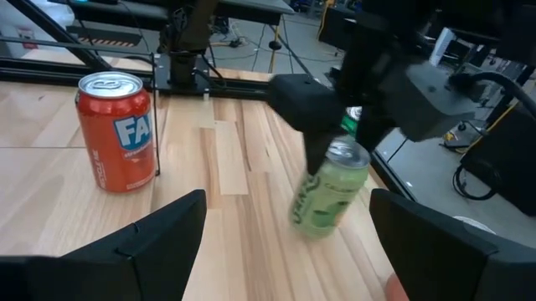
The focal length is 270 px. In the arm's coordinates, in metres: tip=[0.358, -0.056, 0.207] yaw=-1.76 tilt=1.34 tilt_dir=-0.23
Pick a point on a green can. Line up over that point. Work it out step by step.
Green can: at (328, 189)
Spot straight below the gripper: below the image
Gap right in the image ~ 0.076 m
Gap up in the image ~ 0.138 m
Image right, in the arm's axes = (cos(yaw), sin(yaw)) = (cos(-1.76), sin(-1.76)) = (-0.188, -0.982)
Image up, in the arm's axes = (-sin(yaw), cos(yaw)) = (0.982, -0.188)
Move = gap right * image right + gap up * image up = 0.076 * (-0.188, -0.982) + 0.138 * (0.982, -0.188) = (0.121, -0.101) m
Goal = tip + move = (0.358, -0.056) + (0.121, -0.101) = (0.479, -0.157) m
Distance to move = sqrt(0.121**2 + (-0.101)**2) = 0.158 m
Already lined up (within 0.02 m)? 0.158 >= 0.02, so no
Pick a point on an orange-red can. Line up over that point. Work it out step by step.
Orange-red can: at (112, 100)
Spot straight below the gripper: below the image
Gap right in the image ~ -0.142 m
Gap up in the image ~ 0.145 m
Image right, in the arm's axes = (cos(yaw), sin(yaw)) = (cos(-1.76), sin(-1.76)) = (-0.188, -0.982)
Image up, in the arm's axes = (-sin(yaw), cos(yaw)) = (0.982, -0.188)
Move = gap right * image right + gap up * image up = -0.142 * (-0.188, -0.982) + 0.145 * (0.982, -0.188) = (0.169, 0.112) m
Goal = tip + move = (0.358, -0.056) + (0.169, 0.112) = (0.527, 0.056) m
Distance to move = sqrt(0.169**2 + 0.112**2) = 0.203 m
Already lined up (within 0.02 m)? 0.203 >= 0.02, so no
